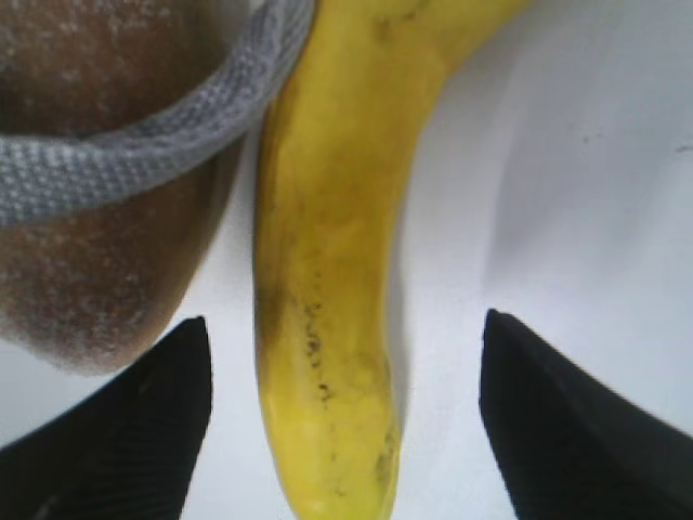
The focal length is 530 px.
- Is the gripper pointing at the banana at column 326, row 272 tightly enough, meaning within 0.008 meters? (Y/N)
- N.
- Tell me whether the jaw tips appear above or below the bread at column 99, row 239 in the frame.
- In the frame, the jaw tips are below the bread at column 99, row 239.
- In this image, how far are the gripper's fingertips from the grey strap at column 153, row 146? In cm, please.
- The grey strap at column 153, row 146 is 6.5 centimeters away.
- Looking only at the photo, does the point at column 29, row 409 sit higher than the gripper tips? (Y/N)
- N.
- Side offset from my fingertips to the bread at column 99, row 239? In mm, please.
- Roughly 45 millimeters left for the bread at column 99, row 239.
